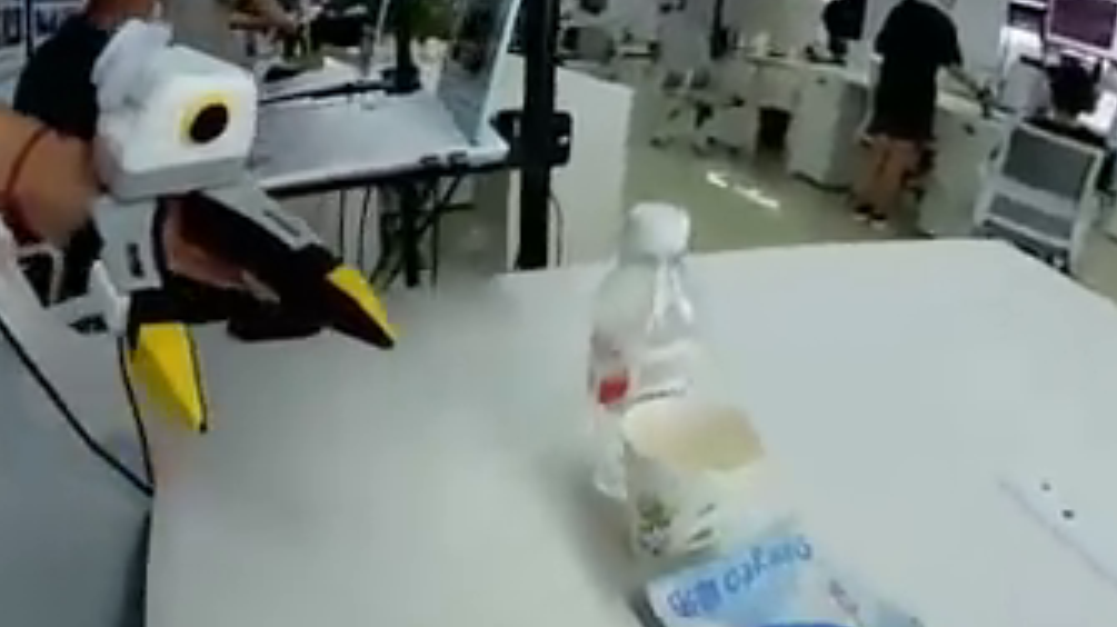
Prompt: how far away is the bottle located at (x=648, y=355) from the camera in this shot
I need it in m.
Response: It's 0.378 m away.

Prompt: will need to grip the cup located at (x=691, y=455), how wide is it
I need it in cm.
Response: 7.2 cm wide.

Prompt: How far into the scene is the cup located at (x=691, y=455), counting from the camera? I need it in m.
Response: Around 0.350 m.

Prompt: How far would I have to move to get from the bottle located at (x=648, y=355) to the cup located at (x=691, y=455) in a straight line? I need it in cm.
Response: Roughly 6.3 cm.

